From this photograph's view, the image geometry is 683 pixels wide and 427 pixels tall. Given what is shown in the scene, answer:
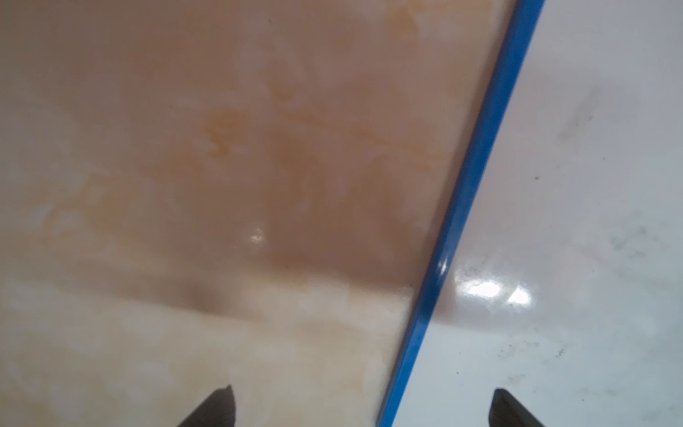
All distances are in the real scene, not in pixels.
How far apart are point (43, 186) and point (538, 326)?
7.02 inches

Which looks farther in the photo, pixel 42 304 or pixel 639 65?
pixel 42 304

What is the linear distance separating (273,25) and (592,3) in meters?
0.09

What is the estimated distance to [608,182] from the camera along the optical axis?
94 mm

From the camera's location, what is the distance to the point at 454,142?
0.09 meters

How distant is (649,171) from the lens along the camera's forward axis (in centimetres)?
9.2

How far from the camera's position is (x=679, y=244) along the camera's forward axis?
99 mm

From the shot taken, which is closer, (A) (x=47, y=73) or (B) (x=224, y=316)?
(A) (x=47, y=73)

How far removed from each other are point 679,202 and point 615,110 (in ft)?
0.13

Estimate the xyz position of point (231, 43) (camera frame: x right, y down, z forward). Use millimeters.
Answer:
(-30, -44, 90)

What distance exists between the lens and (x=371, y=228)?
0.345ft

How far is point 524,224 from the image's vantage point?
10.1cm

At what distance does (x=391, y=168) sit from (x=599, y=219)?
73 mm

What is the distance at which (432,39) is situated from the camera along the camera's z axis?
3.39 inches

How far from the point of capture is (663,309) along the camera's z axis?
0.11 meters

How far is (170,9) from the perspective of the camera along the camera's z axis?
0.291ft

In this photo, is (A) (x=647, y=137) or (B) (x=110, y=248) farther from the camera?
(B) (x=110, y=248)

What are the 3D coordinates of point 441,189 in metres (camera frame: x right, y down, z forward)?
(0.033, -0.007, 0.099)

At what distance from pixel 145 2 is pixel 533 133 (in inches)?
4.49

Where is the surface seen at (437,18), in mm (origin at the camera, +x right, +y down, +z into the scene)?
(26, -49, 84)

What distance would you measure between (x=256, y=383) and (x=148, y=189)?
0.08 meters
